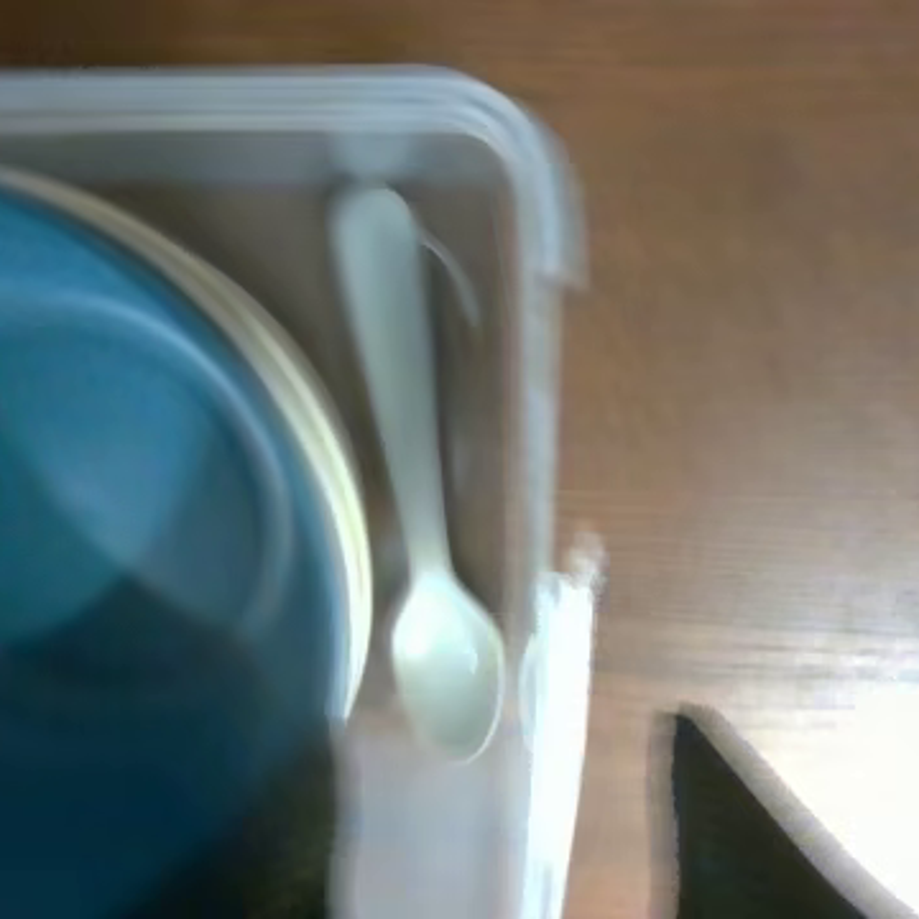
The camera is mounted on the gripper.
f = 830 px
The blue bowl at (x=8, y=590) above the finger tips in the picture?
yes
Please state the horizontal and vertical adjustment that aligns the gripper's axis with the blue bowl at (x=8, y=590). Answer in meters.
left 0.129 / down 0.055
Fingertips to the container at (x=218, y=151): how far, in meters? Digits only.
0.183
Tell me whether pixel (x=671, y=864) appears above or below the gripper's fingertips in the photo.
below
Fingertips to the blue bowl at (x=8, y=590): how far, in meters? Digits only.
0.182
